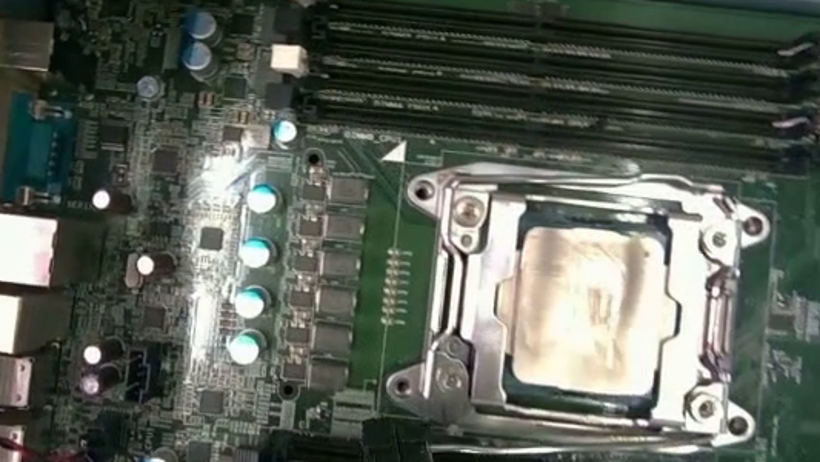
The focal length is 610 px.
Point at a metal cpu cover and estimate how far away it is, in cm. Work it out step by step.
Pixel: (582, 301)
Edges: (433, 295), (732, 319)
Apparent span = sqrt((732 - 433)^2 + (319 - 295)^2) = 300 px
Physical span ≈ 8.2 cm
Distance from the camera = focal length * physical span / apparent span = 610 * 8.2 / 300 = 16.7 cm
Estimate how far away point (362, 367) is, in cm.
17.2
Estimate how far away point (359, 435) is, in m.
0.174
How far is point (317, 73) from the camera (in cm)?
16.7
